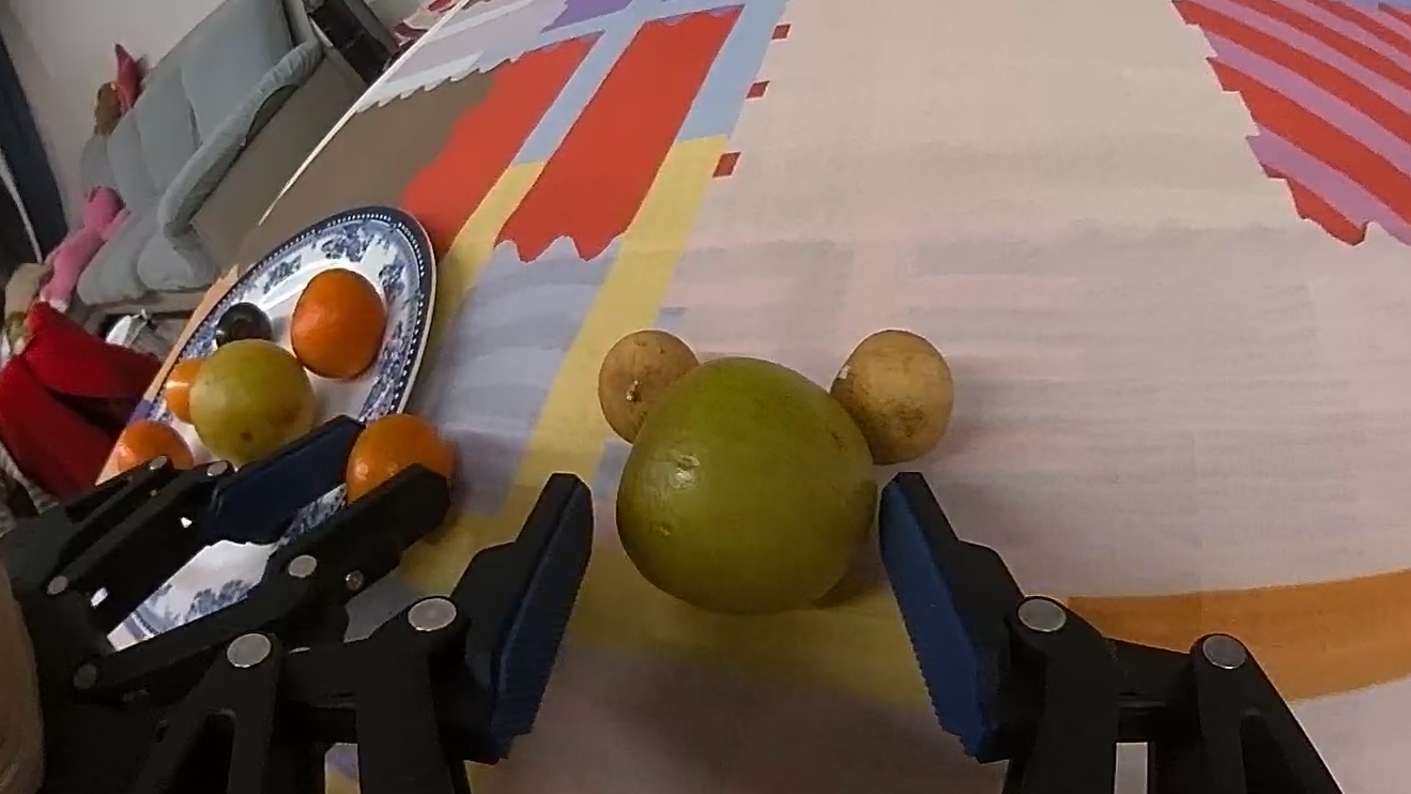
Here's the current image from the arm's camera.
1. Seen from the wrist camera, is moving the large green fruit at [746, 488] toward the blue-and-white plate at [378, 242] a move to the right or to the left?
Left.
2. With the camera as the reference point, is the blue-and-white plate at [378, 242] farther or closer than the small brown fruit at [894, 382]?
Farther.
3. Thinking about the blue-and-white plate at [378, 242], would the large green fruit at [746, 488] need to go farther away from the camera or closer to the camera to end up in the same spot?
Farther.
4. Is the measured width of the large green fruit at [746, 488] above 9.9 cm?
No.
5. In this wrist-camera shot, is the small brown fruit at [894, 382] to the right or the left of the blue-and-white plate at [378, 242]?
Right.
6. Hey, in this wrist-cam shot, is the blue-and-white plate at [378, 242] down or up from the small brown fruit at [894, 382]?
Up.
